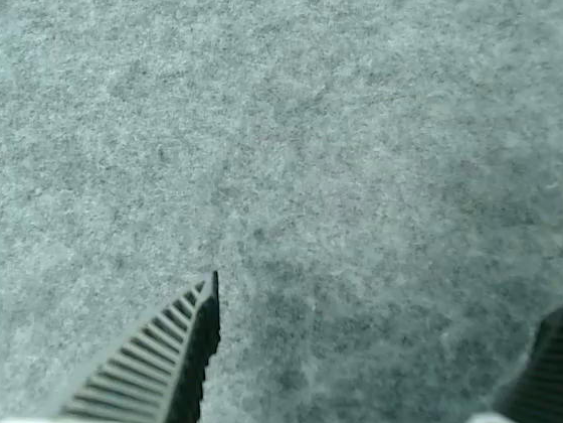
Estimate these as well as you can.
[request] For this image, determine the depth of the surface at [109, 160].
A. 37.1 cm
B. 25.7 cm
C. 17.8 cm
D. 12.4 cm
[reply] C.
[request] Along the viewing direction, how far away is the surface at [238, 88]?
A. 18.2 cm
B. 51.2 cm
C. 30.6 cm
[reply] A.
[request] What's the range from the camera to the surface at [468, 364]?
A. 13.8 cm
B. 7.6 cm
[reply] A.
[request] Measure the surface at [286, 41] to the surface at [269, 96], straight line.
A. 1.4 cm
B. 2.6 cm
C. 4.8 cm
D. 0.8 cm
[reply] B.
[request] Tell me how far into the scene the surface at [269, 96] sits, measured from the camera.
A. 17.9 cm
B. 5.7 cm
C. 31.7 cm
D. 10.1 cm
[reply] A.
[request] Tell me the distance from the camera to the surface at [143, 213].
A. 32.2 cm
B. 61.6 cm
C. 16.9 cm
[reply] C.
